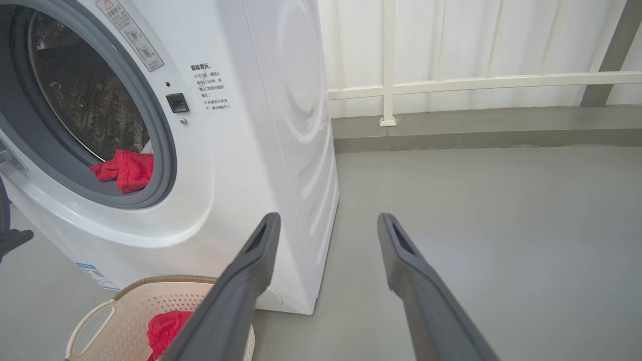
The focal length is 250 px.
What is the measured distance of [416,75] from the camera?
3.605ft

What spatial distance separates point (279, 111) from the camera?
34.6 centimetres

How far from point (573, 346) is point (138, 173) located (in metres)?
0.88

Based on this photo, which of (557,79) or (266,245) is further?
(557,79)

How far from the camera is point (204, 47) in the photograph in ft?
0.78

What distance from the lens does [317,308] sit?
573 mm

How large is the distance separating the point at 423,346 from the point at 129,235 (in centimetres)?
59.3

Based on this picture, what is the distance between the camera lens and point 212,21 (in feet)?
0.73

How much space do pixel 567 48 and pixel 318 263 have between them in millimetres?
1244

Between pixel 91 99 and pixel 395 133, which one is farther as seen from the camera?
pixel 395 133

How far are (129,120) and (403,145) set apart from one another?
3.297ft

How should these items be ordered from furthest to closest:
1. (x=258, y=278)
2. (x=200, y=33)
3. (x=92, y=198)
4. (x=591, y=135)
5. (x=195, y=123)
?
(x=591, y=135) → (x=92, y=198) → (x=195, y=123) → (x=200, y=33) → (x=258, y=278)

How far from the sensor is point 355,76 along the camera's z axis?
3.783 ft

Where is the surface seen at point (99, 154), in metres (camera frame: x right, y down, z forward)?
(-0.464, -0.098, 0.509)

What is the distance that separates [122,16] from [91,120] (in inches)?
19.60

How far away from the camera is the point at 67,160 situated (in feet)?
1.48

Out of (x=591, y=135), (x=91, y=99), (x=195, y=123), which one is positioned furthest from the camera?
(x=591, y=135)

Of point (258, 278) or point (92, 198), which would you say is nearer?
point (258, 278)

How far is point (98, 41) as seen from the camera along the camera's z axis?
0.27 meters

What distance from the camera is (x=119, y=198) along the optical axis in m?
0.44

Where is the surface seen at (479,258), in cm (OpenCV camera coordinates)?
(40.3, 14.8, 61.6)

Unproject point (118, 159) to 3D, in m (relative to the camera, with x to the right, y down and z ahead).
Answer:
(-0.385, -0.078, 0.465)

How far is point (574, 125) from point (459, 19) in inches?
24.85
